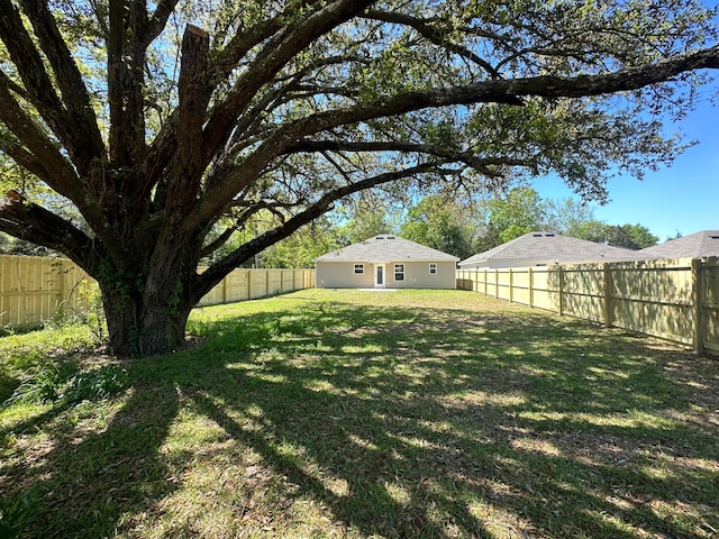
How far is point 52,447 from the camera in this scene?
2828mm

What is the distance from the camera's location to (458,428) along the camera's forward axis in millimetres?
3141

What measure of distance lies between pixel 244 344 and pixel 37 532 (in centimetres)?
436

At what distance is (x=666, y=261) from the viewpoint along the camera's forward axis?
664 cm

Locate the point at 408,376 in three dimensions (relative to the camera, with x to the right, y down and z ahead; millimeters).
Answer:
(639, 1404, 4637)

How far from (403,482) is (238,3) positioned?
20.8ft

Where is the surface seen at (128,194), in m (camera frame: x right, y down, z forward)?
(-3.55, -1.15, 5.45)

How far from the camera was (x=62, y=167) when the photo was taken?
430 centimetres

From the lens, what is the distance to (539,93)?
402 centimetres

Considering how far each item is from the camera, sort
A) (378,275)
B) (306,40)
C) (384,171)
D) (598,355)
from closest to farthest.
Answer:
(306,40), (598,355), (384,171), (378,275)

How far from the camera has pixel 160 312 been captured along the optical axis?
5.62m

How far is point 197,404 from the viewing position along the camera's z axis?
11.9 ft

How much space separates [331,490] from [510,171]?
7733mm

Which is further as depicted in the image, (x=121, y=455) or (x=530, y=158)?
(x=530, y=158)

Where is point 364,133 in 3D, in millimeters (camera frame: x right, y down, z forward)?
(113, -3051, 7922)

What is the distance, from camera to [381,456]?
2664 mm

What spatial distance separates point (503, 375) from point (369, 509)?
324 centimetres

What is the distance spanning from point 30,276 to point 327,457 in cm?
970

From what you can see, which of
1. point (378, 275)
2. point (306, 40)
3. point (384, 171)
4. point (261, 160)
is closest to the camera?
point (306, 40)

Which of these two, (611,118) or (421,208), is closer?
(611,118)

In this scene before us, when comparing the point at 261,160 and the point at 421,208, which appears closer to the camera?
the point at 261,160

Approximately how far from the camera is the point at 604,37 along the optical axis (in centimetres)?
564

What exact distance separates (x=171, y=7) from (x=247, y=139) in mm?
2206
